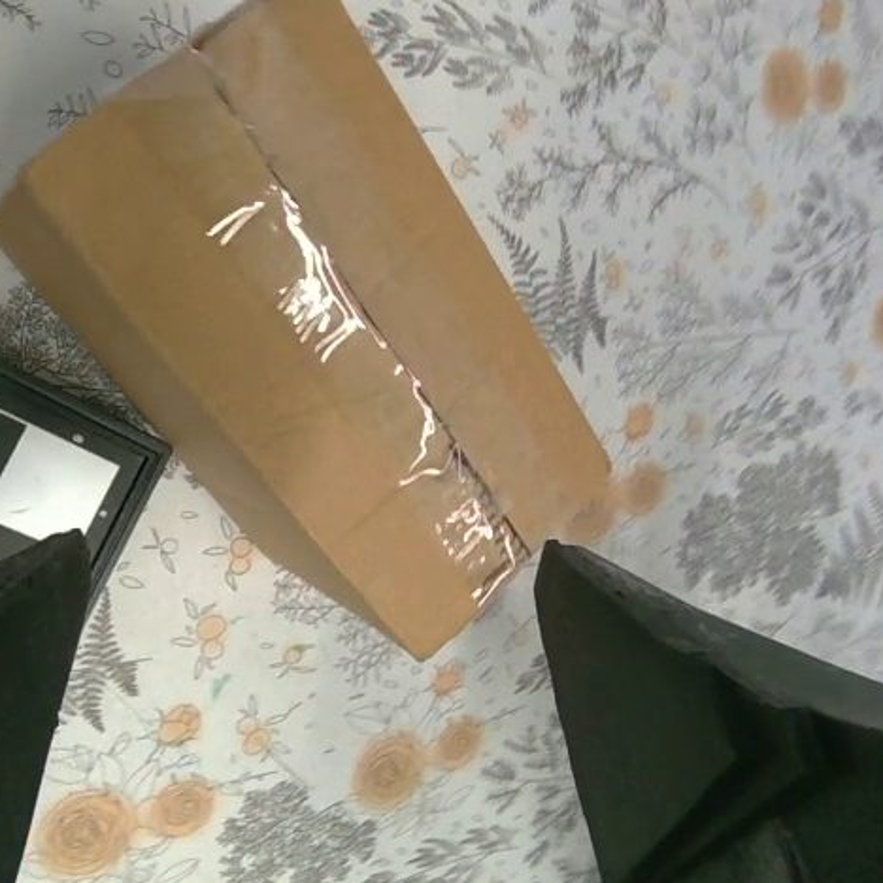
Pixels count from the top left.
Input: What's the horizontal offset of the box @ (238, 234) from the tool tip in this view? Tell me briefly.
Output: About 1.8cm left.
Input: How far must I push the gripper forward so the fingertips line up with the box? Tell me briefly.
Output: Approx. 8.8cm.
